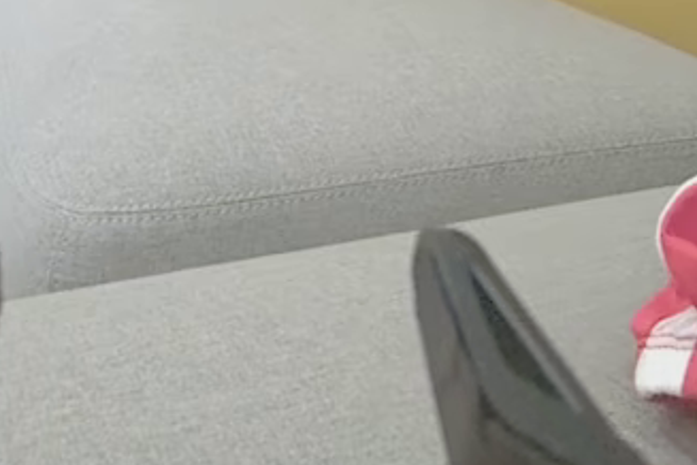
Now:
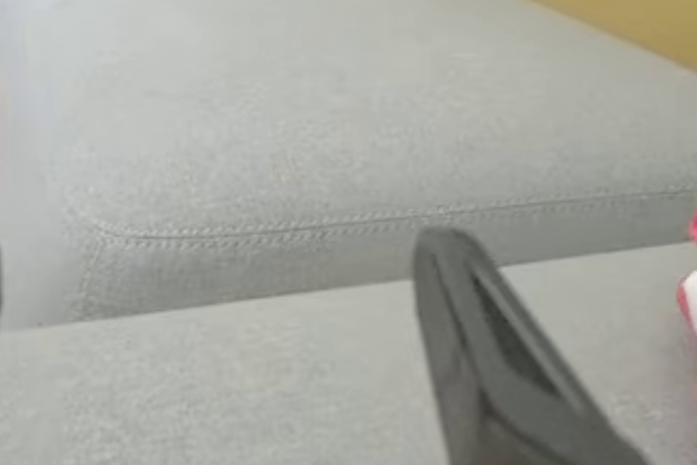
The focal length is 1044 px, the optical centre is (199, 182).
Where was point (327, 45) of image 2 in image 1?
[281, 21]
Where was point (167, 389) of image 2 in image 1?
[124, 347]
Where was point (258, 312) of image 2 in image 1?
[213, 272]
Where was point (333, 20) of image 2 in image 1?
out of view
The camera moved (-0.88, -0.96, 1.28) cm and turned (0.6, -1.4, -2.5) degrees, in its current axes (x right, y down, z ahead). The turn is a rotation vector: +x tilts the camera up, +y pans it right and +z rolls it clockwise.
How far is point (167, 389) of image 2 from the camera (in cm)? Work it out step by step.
Same point in image 1: (124, 347)
Lens distortion: small
Corrected for the turn = (124, 347) rotated by (-0.6, 1.4, 2.5) degrees = (142, 355)
Parallax in y = 355 - 389 = -34 px
Pixels from centre = 355 - 182 = 173 px
Depth = (focal length * move down - pixels from centre * move ahead) / parallax = (1044 * (-0.96) - 173 * 1.28) / (-34) = (-1002.24 - 221.44) / (-34) = -1223.68 / (-34) = 36.0 cm
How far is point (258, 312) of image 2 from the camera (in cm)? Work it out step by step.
Same point in image 1: (213, 272)
Lens distortion: small
Corrected for the turn = (213, 272) rotated by (-0.6, 1.4, 2.5) degrees = (234, 284)
Parallax in y = 284 - 312 = -28 px
Pixels from centre = 284 - 182 = 102 px
Depth = (focal length * move down - pixels from centre * move ahead) / parallax = (1044 * (-0.96) - 102 * 1.28) / (-28) = (-1002.24 - 130.56) / (-28) = -1132.8 / (-28) = 40.5 cm
